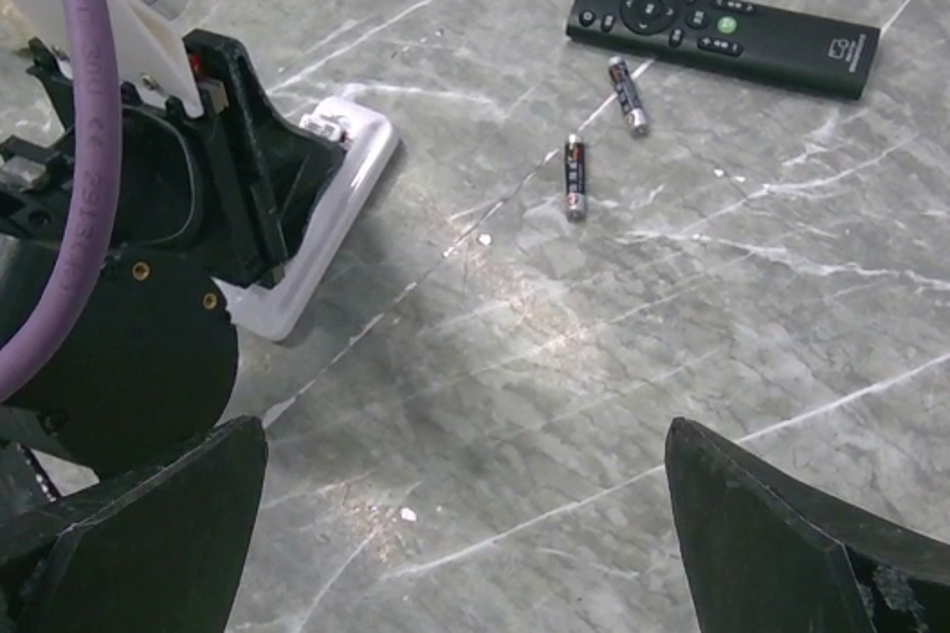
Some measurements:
Question: Would choosing the long black remote seen at (723, 33) be an error if the request was for whichever of the long black remote seen at (723, 33) and the batteries seen at (574, 174) is further right in the image?
Answer: no

Question: If the camera photo were rotated 180 degrees, which side of the long black remote seen at (723, 33) would the batteries seen at (574, 174) appear on: right or left?
Answer: right

